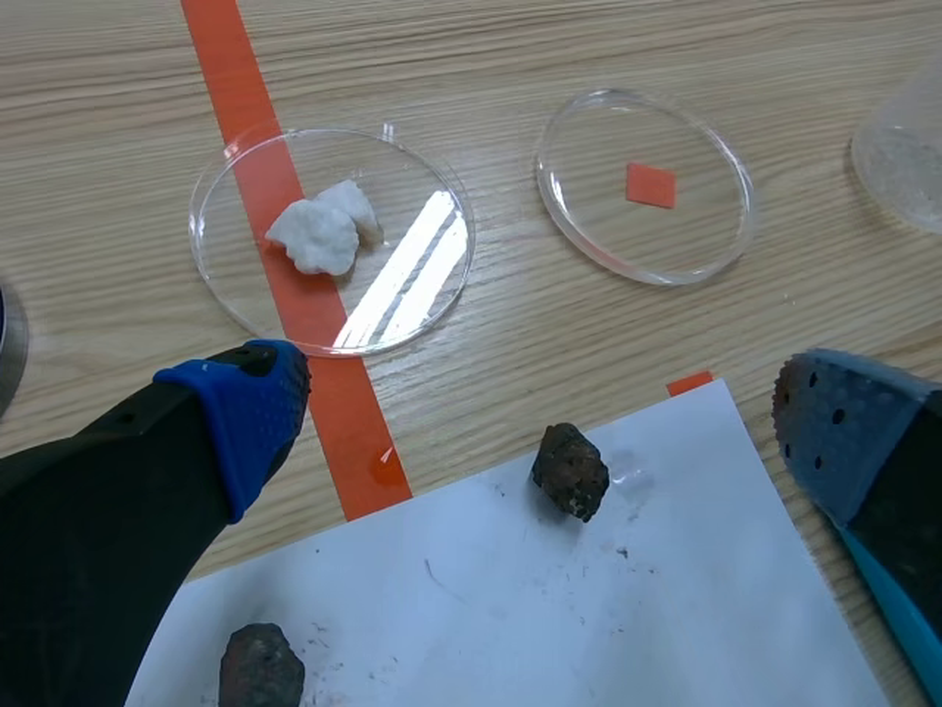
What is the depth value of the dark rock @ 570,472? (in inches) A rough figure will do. Roughly 7 inches.
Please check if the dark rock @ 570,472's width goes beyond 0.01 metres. Yes.
